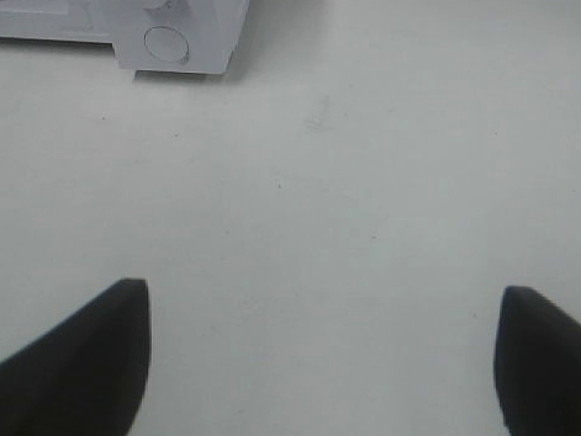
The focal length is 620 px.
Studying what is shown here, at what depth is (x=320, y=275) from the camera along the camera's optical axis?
0.42 m

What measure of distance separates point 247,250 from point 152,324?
78 mm

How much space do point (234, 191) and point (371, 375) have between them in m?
0.17

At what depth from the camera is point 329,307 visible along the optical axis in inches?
15.91

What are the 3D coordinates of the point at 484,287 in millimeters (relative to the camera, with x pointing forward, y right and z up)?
(407, 128, -46)

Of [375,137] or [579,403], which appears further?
[375,137]

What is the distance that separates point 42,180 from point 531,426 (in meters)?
0.44

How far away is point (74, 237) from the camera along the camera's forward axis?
0.45 metres

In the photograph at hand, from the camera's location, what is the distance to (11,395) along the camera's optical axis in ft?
0.25

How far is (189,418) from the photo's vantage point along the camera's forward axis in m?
0.37

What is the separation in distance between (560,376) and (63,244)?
15.66 inches

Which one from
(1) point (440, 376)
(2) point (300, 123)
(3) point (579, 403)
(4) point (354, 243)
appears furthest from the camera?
(2) point (300, 123)

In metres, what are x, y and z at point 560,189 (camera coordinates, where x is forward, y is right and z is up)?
(0.455, 0.204, 0.022)

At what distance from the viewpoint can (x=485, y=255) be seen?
1.384ft

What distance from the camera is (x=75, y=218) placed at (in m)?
0.46

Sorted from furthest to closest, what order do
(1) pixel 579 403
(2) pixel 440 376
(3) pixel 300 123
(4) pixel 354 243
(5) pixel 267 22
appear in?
(5) pixel 267 22 → (3) pixel 300 123 → (4) pixel 354 243 → (2) pixel 440 376 → (1) pixel 579 403

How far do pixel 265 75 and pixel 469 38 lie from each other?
0.654 ft

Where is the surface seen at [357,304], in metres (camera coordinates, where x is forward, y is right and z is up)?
(0.404, 0.043, -0.056)

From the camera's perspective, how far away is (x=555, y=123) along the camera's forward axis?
497 millimetres

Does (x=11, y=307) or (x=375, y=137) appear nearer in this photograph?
(x=11, y=307)

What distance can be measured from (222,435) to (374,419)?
0.280 ft

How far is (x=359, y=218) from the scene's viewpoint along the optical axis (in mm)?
446
